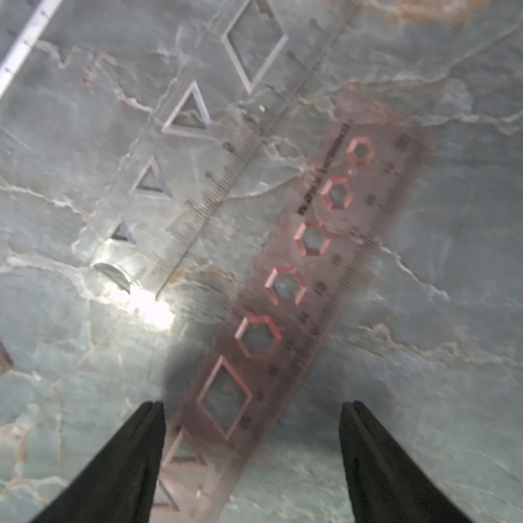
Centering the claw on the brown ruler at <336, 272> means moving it 2.8 centimeters to the right and 4.1 centimeters up.
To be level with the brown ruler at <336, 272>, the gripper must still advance 2.0 centimeters.
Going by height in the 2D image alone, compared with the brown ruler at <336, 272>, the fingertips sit lower.
